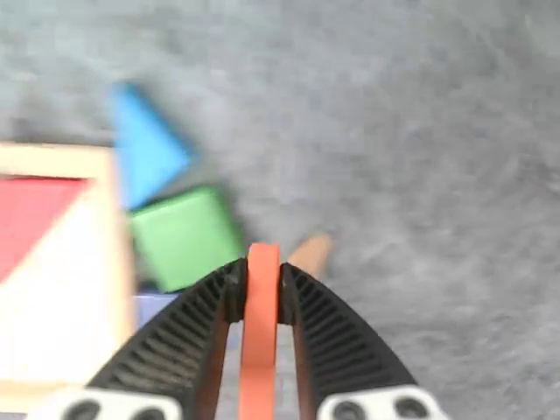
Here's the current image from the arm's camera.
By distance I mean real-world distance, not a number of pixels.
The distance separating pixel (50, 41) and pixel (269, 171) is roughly 8.8 centimeters.
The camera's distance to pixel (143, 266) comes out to 16.8 centimeters.
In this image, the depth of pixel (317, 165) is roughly 15.3 centimeters.
